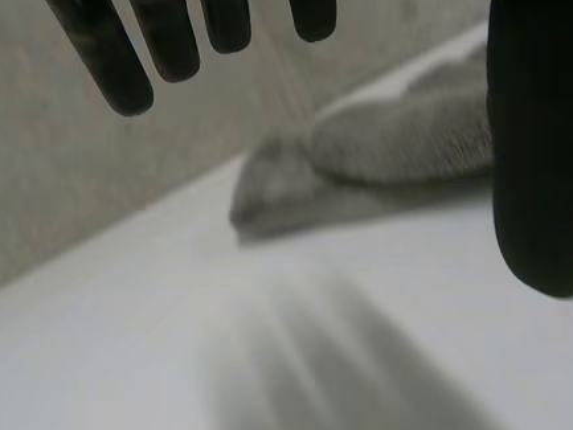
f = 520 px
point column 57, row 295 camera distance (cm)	54.7
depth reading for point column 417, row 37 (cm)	73.3
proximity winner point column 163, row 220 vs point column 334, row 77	point column 163, row 220
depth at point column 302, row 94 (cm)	70.8
